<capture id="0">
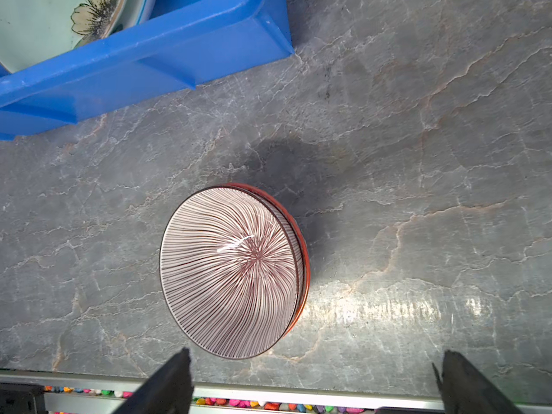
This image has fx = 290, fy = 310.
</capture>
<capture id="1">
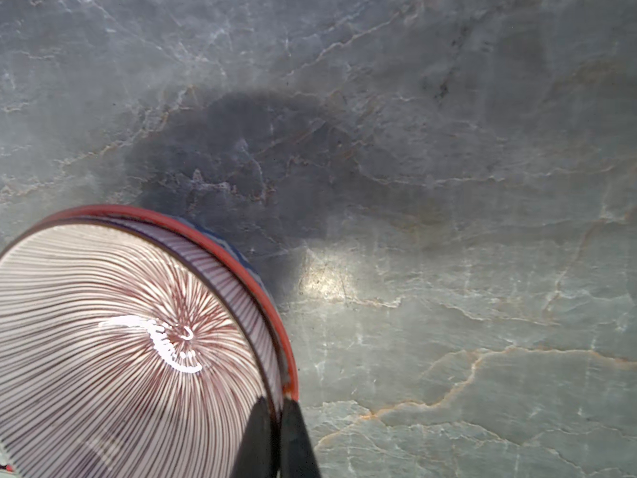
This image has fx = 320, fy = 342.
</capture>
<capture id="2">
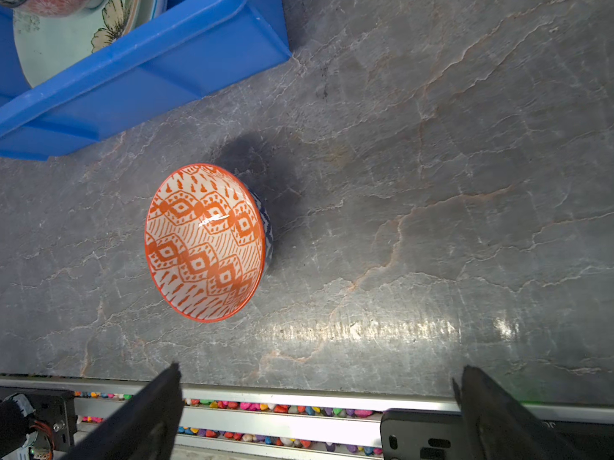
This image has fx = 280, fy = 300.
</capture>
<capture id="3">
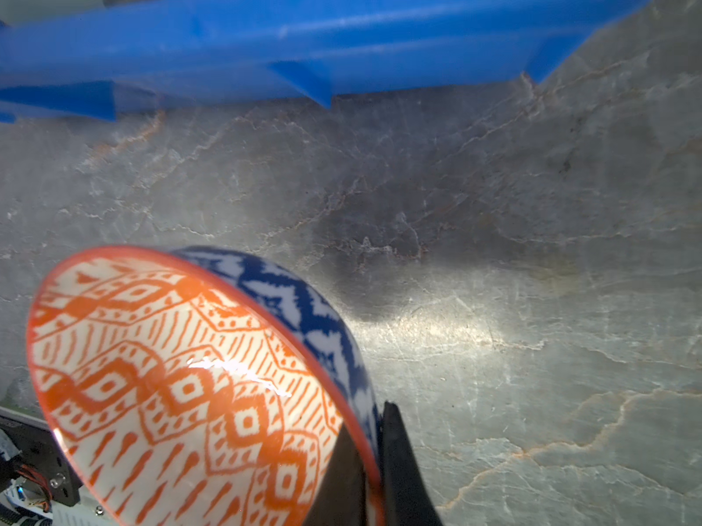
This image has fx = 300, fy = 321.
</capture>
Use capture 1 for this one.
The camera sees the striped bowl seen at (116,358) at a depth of 13.4 centimetres.
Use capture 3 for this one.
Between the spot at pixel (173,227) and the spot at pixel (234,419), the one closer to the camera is the spot at pixel (234,419).
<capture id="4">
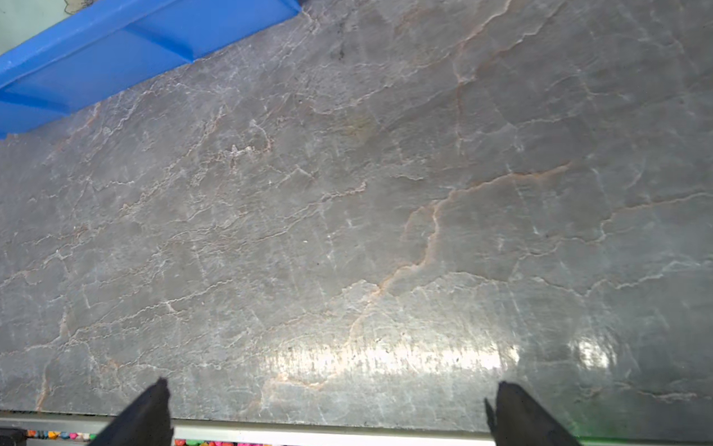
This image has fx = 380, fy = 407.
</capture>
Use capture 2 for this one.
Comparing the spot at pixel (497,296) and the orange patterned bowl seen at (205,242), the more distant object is the orange patterned bowl seen at (205,242).
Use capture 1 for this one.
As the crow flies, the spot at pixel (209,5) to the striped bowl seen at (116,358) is 14.7 centimetres.
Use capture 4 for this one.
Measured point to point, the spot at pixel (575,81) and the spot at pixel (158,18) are 25.4 centimetres apart.
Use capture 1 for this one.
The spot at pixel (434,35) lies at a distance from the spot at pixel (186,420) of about 18.1 centimetres.
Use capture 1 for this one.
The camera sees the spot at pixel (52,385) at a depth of 11.7 centimetres.
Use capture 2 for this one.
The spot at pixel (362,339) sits 24.1 centimetres from the camera.
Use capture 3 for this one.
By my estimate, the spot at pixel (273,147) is 18.4 centimetres from the camera.
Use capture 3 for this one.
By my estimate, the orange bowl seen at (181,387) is 13.4 centimetres from the camera.
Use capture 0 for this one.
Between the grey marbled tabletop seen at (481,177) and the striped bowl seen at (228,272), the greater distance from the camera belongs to the striped bowl.
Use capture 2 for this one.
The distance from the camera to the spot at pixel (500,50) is 19.1 centimetres.
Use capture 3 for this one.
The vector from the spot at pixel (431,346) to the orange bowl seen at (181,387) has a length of 13.0 centimetres.
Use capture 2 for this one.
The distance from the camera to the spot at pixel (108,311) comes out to 36.4 centimetres.
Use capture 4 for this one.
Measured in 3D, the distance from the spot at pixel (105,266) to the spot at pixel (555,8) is 40.1 centimetres.
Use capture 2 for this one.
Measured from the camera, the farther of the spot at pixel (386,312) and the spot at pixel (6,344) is the spot at pixel (6,344).
